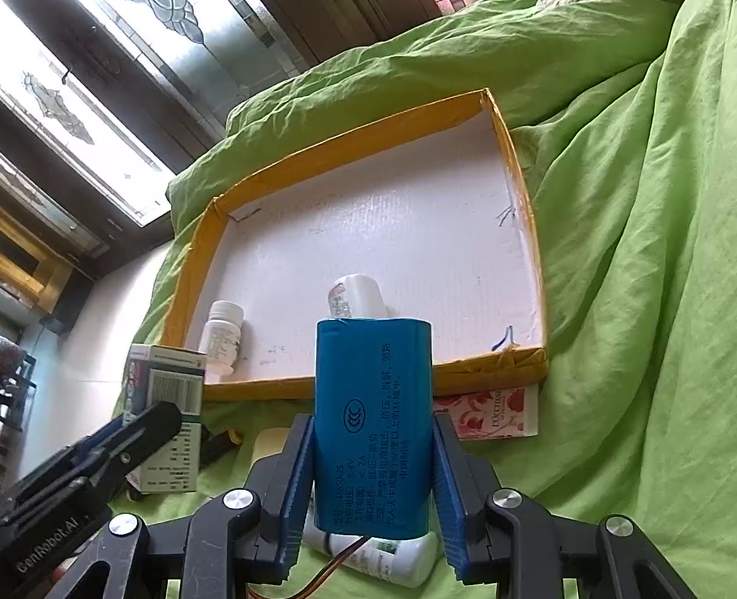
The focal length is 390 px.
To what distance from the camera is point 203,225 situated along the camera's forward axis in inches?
15.35

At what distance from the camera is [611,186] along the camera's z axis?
214 millimetres

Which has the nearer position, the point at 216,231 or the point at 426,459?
the point at 426,459

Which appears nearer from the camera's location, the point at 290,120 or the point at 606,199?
the point at 606,199

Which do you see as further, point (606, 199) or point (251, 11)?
point (251, 11)

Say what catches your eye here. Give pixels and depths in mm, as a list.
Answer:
- tray (515, 362): 174 mm
- white bottle (396, 554): 162 mm
- blue battery pack (373, 425): 101 mm

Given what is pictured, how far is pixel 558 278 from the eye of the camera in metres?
0.224

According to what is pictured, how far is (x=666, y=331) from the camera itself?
0.531 ft

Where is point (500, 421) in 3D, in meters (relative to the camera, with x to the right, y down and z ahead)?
(0.067, 0.061, 0.182)

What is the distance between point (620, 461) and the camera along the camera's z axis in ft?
0.499

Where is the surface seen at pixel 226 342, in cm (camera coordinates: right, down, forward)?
(-11.4, 3.3, 29.8)

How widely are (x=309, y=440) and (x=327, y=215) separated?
27.4 centimetres

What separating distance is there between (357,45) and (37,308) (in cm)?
267.7

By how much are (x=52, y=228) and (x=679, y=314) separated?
275.0 centimetres

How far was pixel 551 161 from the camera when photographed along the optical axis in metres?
0.247

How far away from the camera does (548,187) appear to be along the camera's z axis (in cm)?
24.2

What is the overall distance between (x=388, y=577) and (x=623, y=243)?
0.738 feet

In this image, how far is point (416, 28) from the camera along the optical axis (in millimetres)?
443
